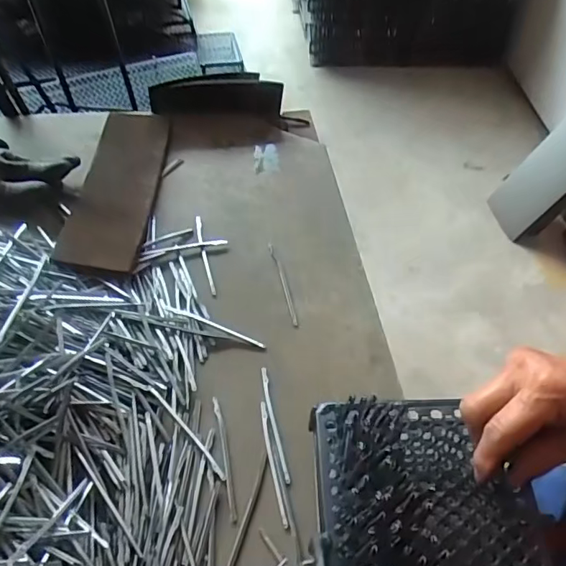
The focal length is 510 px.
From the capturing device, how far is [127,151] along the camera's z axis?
61.7 cm

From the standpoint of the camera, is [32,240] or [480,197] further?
[480,197]

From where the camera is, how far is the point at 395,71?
161.0cm

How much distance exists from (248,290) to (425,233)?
0.82 metres

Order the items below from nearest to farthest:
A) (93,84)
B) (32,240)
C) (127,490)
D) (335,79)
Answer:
(127,490)
(32,240)
(93,84)
(335,79)

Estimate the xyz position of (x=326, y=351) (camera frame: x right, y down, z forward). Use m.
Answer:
(0.042, 0.067, 0.498)

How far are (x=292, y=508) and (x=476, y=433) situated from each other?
165mm

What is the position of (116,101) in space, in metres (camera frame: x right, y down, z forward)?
(-0.363, -0.394, 1.116)

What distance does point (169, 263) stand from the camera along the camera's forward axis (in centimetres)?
54.7

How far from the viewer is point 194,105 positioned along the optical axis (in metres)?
0.66

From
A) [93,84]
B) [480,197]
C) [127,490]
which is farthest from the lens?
[480,197]

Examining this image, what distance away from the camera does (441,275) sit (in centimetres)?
118.4

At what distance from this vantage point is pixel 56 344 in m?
0.47

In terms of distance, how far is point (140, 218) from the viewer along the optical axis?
559mm

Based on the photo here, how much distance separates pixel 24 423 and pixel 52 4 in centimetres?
94.3

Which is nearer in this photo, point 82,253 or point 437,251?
point 82,253

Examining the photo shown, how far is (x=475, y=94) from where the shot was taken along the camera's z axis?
1674 mm

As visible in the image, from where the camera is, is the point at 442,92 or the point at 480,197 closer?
the point at 480,197

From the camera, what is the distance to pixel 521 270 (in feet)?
3.91

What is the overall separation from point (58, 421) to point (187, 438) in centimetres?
10.7

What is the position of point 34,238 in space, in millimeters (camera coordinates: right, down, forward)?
(-263, -48, 543)

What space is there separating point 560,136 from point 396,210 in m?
0.41

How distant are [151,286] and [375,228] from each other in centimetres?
80.4
